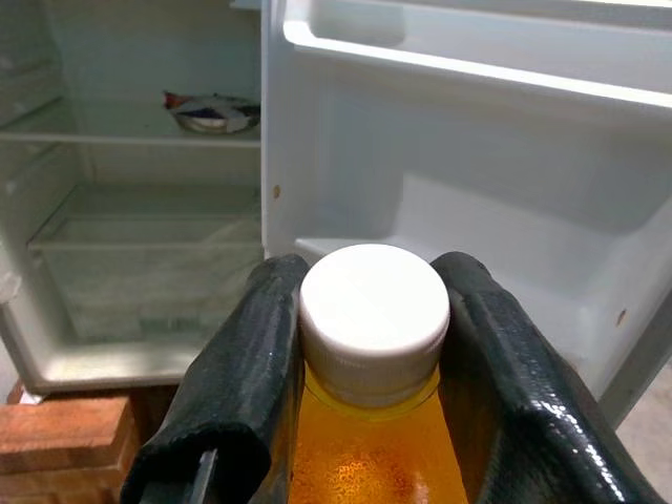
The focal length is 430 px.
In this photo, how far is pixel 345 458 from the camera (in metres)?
0.087

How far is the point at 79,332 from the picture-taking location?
2.507 ft

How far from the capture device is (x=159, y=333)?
31.24 inches

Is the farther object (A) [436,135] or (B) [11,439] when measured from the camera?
(B) [11,439]

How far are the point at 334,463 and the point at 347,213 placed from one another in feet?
1.273

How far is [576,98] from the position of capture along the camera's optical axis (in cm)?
28.0

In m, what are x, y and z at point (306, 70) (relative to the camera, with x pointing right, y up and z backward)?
(-0.027, 0.163, -0.387)

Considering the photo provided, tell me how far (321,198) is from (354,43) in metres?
0.164

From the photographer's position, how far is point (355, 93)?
39.7 cm

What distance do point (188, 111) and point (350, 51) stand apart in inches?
14.36

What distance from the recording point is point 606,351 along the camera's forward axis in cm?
33.4

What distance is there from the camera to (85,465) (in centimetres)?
70.7

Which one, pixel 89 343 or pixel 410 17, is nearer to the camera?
pixel 410 17

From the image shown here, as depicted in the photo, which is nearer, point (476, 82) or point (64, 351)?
point (476, 82)

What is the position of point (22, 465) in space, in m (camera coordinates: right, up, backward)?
(-0.513, -0.358, -0.686)

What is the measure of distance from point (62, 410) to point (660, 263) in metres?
0.866

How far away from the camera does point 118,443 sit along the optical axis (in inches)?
28.17
